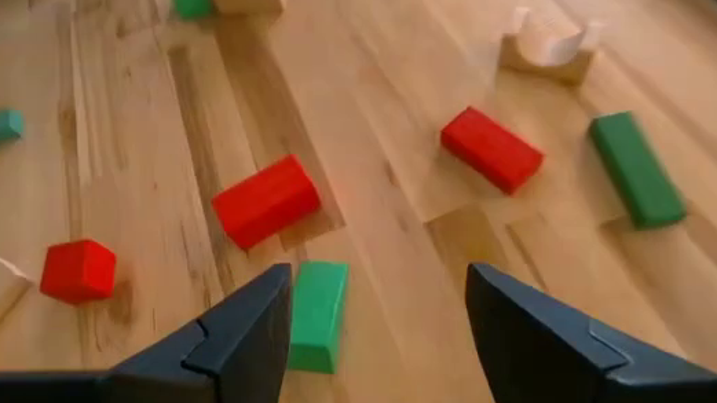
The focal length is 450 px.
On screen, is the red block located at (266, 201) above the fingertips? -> Yes.
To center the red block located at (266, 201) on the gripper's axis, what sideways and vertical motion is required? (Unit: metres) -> Aligning the claw with the red block located at (266, 201) in the gripper frame takes 0.06 m to the left and 0.04 m down.
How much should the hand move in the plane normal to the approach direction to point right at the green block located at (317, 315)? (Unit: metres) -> It's 0.02 m to the left and 0.09 m down in the gripper's frame.
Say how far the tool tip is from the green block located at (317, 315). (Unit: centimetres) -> My estimate: 15 cm.
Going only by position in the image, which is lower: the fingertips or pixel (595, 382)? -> Pixel (595, 382) is lower in the image.
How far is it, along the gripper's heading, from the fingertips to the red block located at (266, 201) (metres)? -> Looks like 0.16 m.
